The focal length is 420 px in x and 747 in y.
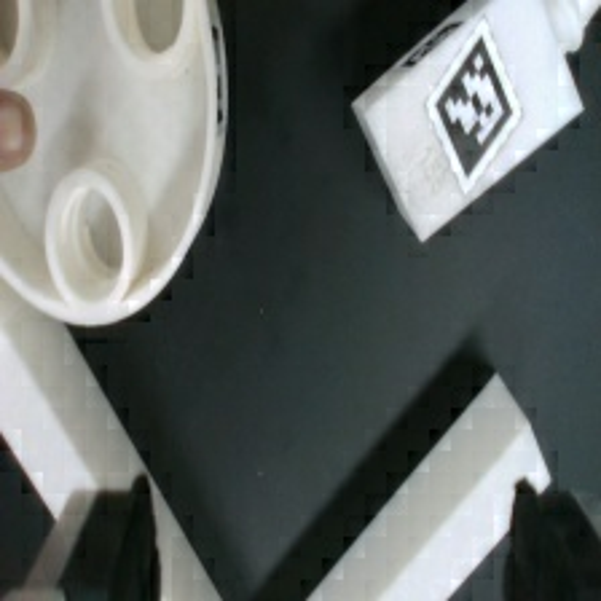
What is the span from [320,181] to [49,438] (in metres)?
0.128

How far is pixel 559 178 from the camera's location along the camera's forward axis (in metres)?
0.192

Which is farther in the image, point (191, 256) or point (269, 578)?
point (269, 578)

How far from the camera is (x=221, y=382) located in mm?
203

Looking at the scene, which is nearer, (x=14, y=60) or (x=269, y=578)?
(x=14, y=60)

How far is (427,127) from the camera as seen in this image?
5.98 inches

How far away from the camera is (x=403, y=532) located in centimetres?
19.8

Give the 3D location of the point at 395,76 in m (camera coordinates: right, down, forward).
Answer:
(0.034, -0.046, 0.157)

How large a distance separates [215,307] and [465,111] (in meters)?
0.115

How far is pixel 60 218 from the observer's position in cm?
16.0

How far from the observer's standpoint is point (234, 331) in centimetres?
19.9

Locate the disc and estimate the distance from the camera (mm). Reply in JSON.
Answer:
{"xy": [103, 135], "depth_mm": 172}

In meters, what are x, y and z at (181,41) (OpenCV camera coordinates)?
(-0.046, -0.053, 0.158)

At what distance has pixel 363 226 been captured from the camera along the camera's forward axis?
0.192 metres

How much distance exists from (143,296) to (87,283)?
0.025 m

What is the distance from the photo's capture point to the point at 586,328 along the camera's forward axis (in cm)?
20.4

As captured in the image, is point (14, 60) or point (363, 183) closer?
point (14, 60)

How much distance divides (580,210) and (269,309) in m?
0.145
